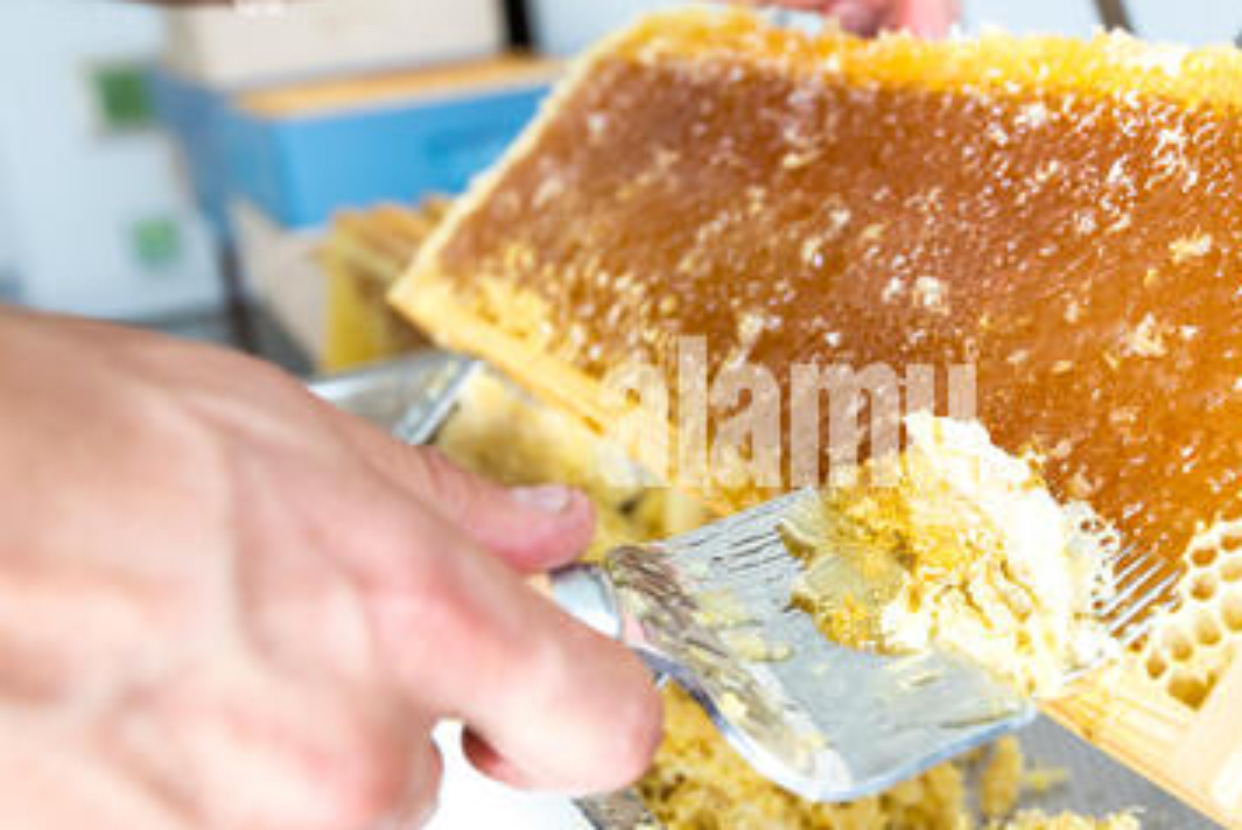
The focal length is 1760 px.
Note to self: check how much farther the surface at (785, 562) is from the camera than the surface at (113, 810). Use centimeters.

It's 12.2 centimetres farther away.

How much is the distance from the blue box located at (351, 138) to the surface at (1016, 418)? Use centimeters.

Best guess: 114.7 centimetres.

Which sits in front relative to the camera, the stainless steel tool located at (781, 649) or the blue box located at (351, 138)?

The stainless steel tool sits closer.

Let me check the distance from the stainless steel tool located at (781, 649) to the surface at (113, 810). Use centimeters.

About 16.4 centimetres apart.

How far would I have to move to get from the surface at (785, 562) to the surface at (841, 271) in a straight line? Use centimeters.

Roughly 14.1 centimetres.

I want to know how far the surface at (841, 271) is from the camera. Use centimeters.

I'd estimate 58.3 centimetres.

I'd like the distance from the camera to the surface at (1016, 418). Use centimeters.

The camera is 50.7 centimetres from the surface at (1016, 418).

